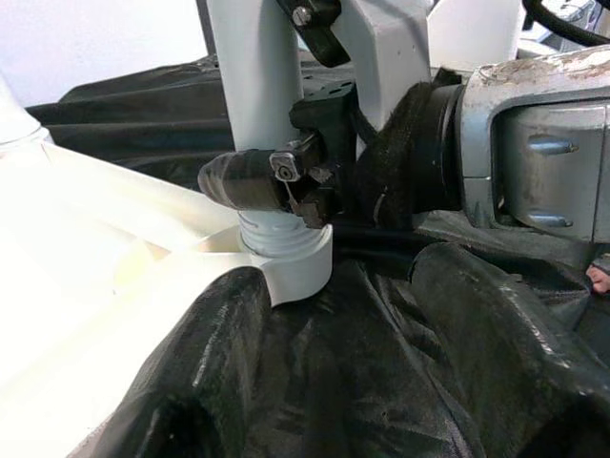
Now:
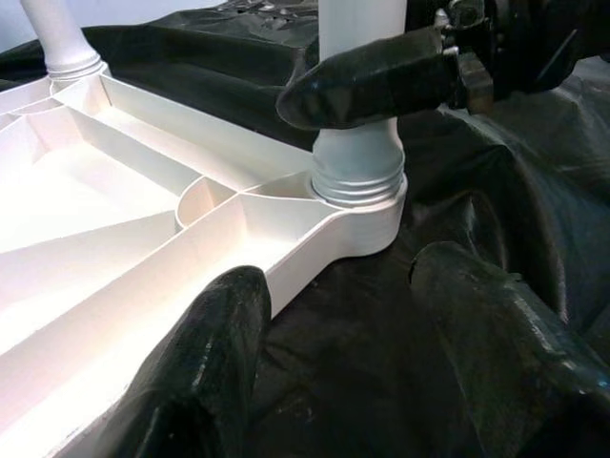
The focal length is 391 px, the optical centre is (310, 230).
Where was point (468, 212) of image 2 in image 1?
hidden
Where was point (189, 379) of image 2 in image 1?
on the gripper
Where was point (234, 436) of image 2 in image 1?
on the gripper
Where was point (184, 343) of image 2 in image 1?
on the gripper
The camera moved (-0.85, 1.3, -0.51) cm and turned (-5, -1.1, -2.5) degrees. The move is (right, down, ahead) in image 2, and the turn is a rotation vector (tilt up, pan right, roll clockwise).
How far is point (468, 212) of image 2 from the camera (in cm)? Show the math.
In image 1: hidden, so can't triangulate
Estimated depth ≈ 23.0 cm
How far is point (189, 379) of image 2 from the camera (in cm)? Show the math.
In image 1: it moves with the camera, so can't triangulate
Estimated depth ≈ 5.9 cm
